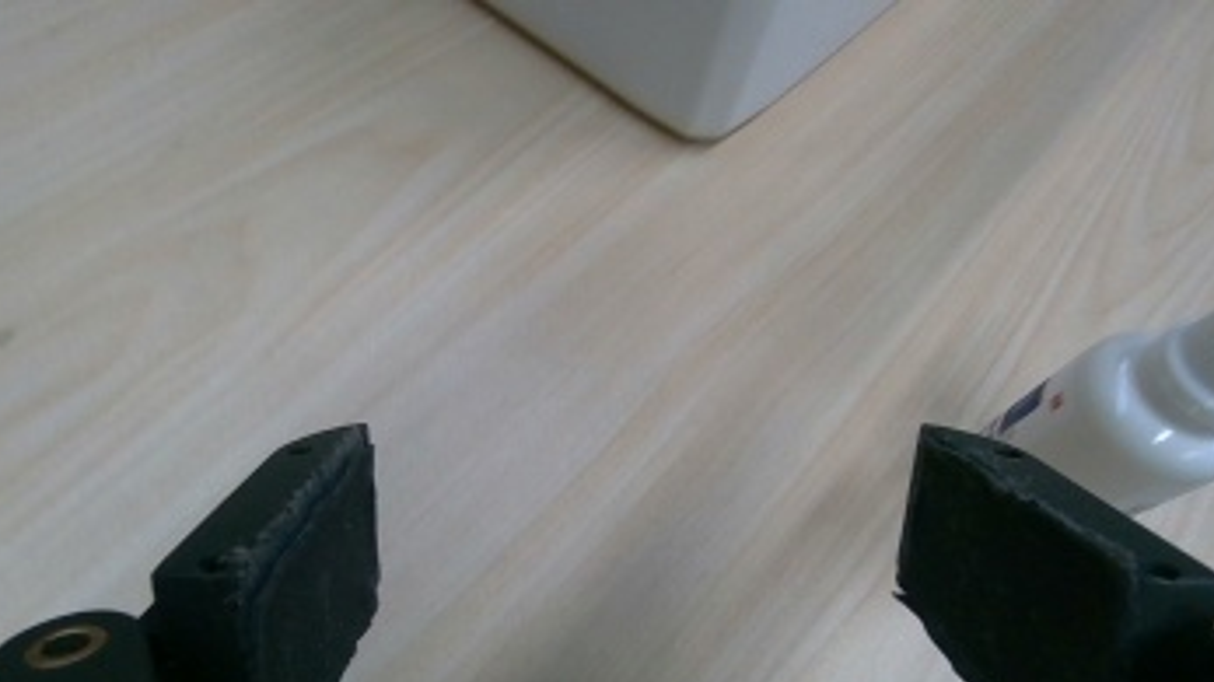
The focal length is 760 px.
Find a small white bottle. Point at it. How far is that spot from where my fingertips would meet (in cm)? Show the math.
Where the fingertips would meet: pixel (642, 463), depth ≈ 11.2 cm
Small white bottle: pixel (1177, 396), depth ≈ 12.6 cm
Ahead = object depth - fingertip depth = 12.6 - 11.2 = 1.4 cm
Right of the fingertips ≈ 9.1 cm
Down from the fingertips ≈ -1.0 cm
Total distance = sqrt(ahead^2 + right^2 + down^2) = sqrt(1.4^2 + 9.1^2 + (-1.0)^2) = 9.3 cm
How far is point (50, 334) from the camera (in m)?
0.173
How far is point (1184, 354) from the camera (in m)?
0.124
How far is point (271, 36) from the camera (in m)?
0.224
